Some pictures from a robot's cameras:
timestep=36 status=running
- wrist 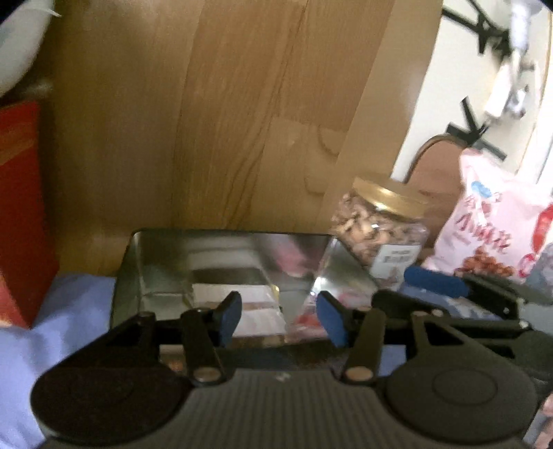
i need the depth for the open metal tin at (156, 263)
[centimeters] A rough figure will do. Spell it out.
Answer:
Twenty-two centimetres
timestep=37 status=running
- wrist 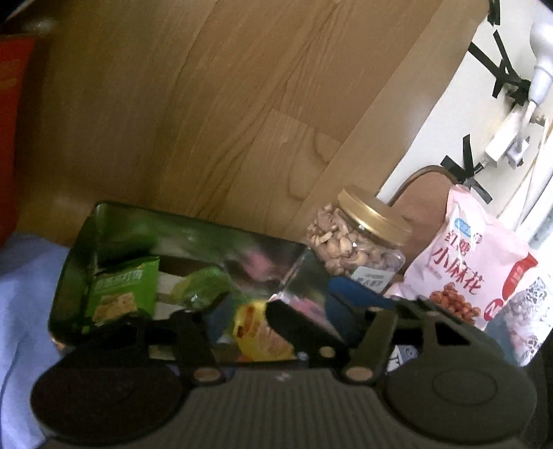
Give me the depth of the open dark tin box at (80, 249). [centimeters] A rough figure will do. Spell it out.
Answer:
Thirteen centimetres
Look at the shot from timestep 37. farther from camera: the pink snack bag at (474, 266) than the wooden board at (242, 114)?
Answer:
Yep
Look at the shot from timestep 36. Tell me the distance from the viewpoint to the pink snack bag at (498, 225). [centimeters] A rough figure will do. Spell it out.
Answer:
Twenty-eight centimetres
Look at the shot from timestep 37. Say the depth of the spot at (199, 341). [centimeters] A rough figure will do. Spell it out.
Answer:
Eight centimetres
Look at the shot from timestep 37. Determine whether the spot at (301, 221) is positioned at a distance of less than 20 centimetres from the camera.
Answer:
Nope
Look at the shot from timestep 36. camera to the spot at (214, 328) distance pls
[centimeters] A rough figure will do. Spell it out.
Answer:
Ten centimetres
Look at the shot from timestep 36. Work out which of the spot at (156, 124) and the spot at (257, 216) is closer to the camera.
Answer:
The spot at (156, 124)
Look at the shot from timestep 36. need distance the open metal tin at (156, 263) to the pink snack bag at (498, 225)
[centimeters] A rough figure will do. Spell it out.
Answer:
Forty-four centimetres
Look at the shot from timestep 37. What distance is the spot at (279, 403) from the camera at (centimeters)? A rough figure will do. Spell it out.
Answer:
Five centimetres
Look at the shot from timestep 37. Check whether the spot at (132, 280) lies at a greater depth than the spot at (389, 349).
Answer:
Yep
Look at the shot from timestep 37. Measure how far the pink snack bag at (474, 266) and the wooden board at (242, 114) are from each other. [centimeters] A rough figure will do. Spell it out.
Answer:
Thirty-six centimetres
